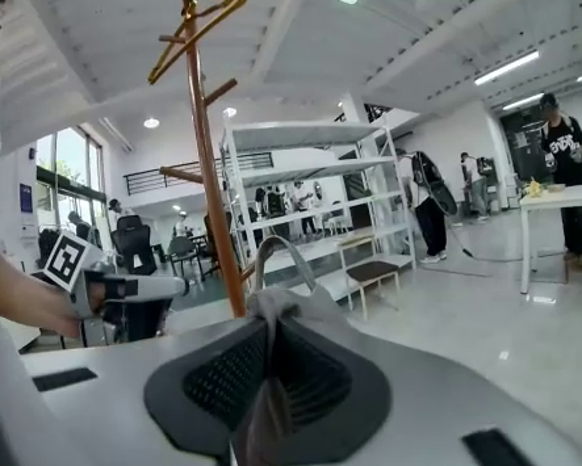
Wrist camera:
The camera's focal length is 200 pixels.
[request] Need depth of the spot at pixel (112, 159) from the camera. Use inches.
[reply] around 212.3 inches
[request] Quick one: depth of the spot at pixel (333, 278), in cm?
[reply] around 228.5 centimetres
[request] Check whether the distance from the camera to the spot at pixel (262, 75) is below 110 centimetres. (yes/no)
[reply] no
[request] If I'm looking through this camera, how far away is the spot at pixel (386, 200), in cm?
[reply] around 275.5 centimetres
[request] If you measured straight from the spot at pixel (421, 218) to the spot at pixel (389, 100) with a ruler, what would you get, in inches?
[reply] around 94.5 inches
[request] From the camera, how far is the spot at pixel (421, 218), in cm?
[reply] around 245.4 centimetres
